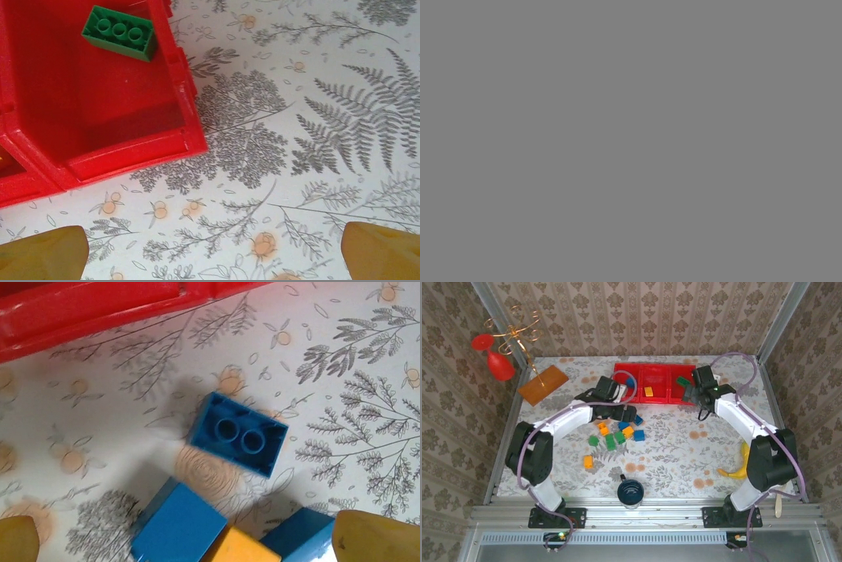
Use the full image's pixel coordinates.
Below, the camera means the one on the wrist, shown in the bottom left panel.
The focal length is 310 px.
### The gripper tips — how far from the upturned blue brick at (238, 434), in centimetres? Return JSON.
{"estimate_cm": 9}

